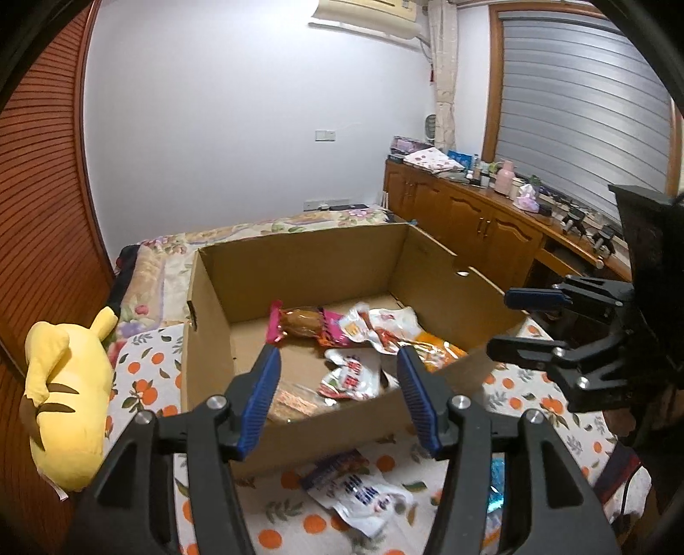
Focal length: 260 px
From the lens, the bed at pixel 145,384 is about 0.25 m away.
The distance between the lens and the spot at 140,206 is 1.53 m.
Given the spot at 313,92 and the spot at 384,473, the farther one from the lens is the spot at 313,92.
